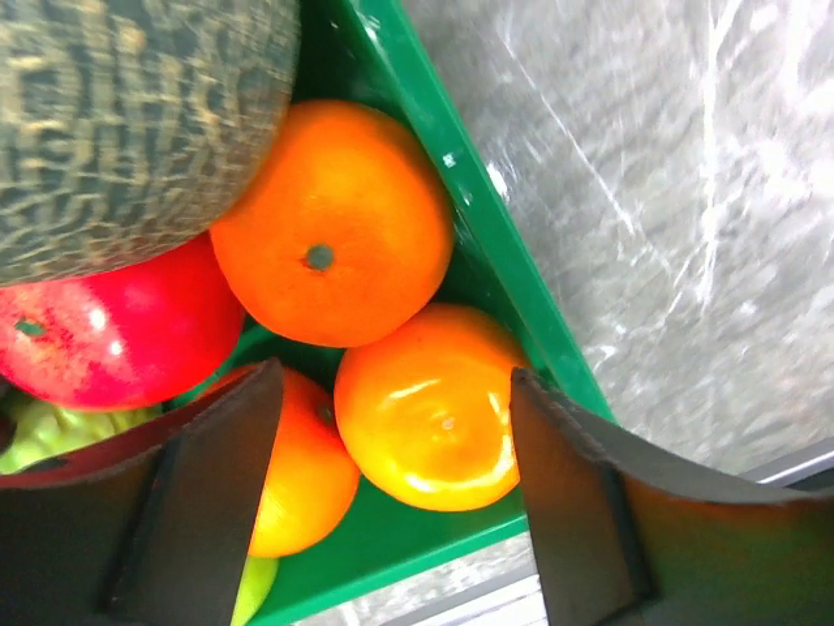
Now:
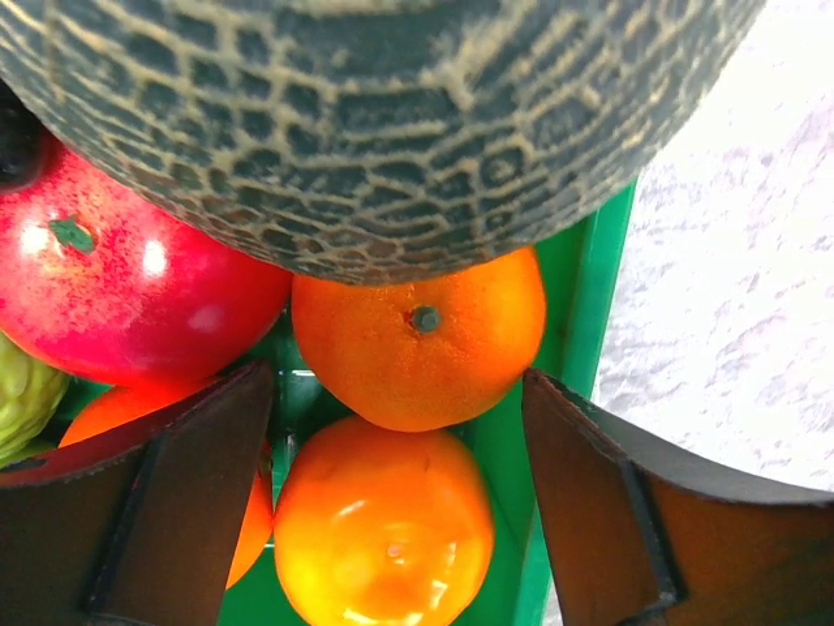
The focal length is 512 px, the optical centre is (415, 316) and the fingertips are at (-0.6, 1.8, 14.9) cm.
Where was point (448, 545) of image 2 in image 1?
[489, 397]
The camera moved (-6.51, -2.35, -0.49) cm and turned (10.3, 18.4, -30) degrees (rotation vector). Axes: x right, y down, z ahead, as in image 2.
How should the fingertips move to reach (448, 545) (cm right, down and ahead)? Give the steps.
Match in image 1: (489, 397)
Lens distortion: small
Without the rotation = (489, 397) rotated by (-10.3, -18.4, 30) degrees = (250, 479)
Disparity in x = 250 - 448 = -198 px
Pixels from centre = 250 - 415 = -165 px
Depth = (focal length * move right - pixels from centre * move ahead) / disparity = (512 * (-6.51) - (-165) * (-0.49)) / (-198) = (-3333.12 - 80.85) / (-198) = -3413.97 / (-198) = 17.2 cm
Right of the camera = (x - centre x) * depth / focal length = (448 - 415) * 17.2 / 512 = 1.1 cm
Down from the camera = (y - centre y) * depth / focal length = (545 - 316) * 17.2 / 512 = 7.7 cm
Offset = (right, down, depth) - fingertips = (1.1, 7.7, 17.2) - (-0.6, 1.8, 14.9) = (1.7, 5.9, 2.3) cm
Would the fingertips close on that exact spot? no
